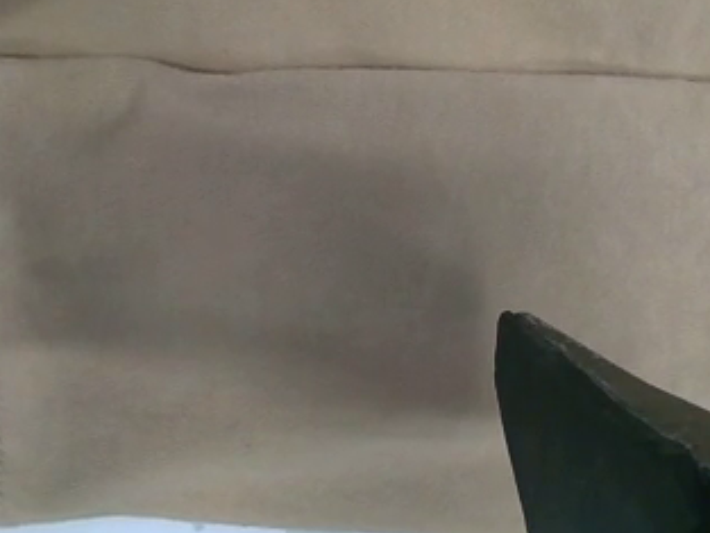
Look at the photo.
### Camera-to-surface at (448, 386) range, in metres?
Approximately 0.182 metres

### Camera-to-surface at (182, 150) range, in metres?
Approximately 0.161 metres

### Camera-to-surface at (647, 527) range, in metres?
Approximately 0.094 metres

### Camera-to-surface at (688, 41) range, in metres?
Approximately 0.155 metres

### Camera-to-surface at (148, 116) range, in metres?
Approximately 0.158 metres

